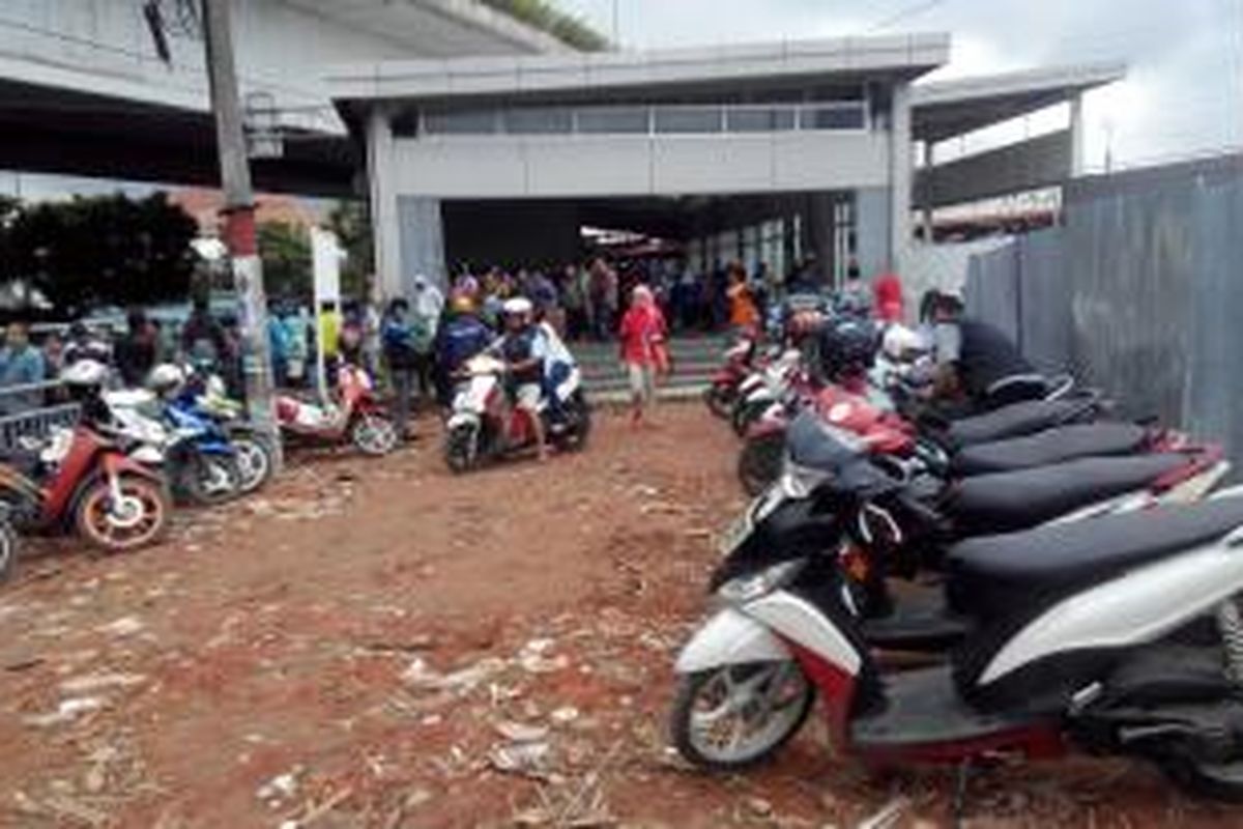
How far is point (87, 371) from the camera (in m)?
9.445
